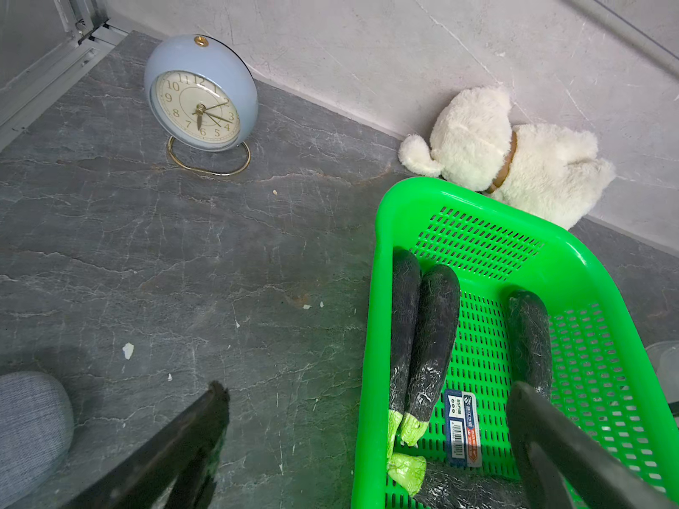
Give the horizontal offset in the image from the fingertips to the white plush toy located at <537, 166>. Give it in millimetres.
right by 221 millimetres
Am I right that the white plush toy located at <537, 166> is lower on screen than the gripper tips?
no
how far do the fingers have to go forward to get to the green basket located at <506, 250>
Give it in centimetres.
21.6 centimetres
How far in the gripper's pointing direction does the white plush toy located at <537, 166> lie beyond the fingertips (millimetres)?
312 millimetres
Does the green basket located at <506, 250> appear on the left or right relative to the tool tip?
right
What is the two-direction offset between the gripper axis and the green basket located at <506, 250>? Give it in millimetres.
right by 153 millimetres / down by 61 millimetres
